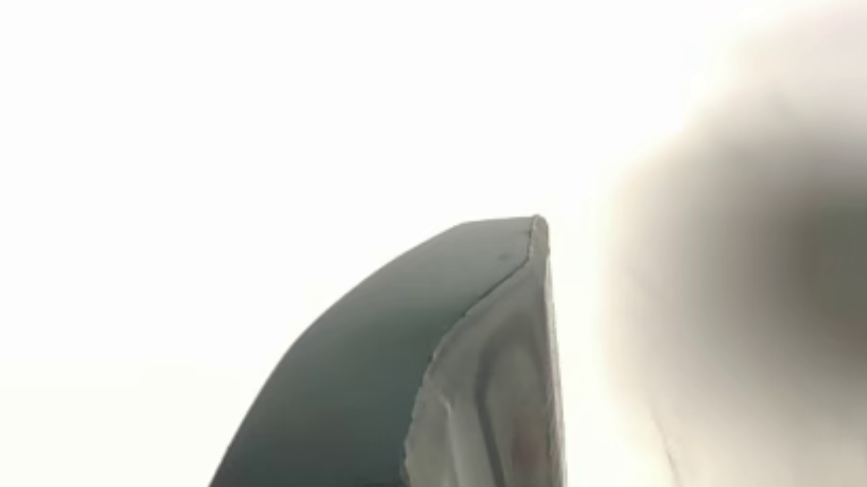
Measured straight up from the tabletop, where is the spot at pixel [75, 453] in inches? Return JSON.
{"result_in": 0.0}

